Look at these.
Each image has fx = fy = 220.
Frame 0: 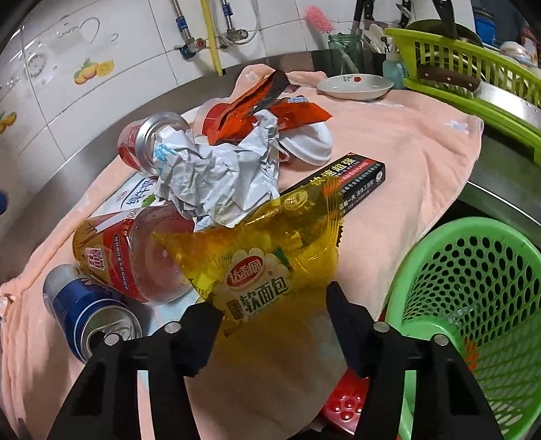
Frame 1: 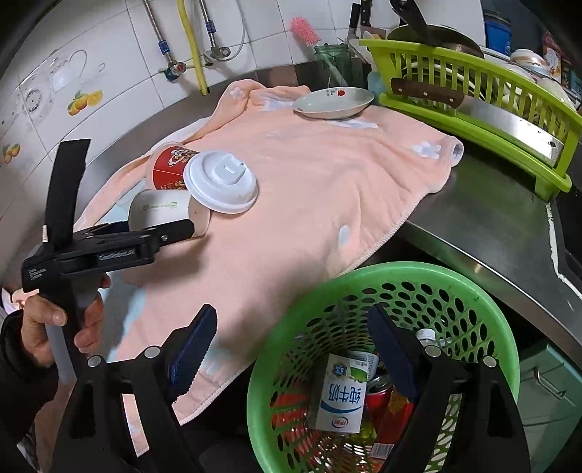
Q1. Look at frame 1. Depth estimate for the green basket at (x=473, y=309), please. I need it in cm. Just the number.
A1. 17.5

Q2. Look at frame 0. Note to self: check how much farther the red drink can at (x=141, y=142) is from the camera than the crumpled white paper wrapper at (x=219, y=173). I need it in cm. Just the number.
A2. 4.7

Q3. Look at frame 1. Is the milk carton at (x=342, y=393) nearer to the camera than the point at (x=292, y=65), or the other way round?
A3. milk carton at (x=342, y=393)

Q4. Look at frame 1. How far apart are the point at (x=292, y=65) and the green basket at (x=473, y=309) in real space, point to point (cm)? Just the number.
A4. 64.1

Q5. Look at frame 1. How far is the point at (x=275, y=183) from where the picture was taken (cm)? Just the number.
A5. 27.8

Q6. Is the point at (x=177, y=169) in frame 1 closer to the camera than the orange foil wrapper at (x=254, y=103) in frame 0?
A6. No

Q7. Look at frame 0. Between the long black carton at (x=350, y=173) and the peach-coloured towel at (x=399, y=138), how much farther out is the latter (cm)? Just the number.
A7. 5.7

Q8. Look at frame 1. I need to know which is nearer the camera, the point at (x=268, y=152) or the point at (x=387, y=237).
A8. point at (x=387, y=237)

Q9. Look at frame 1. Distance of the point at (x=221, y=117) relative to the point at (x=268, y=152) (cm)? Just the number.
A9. 28.2

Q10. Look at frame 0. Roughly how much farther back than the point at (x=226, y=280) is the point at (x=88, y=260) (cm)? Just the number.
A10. 3.7

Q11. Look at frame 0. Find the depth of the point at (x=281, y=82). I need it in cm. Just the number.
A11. 15.8

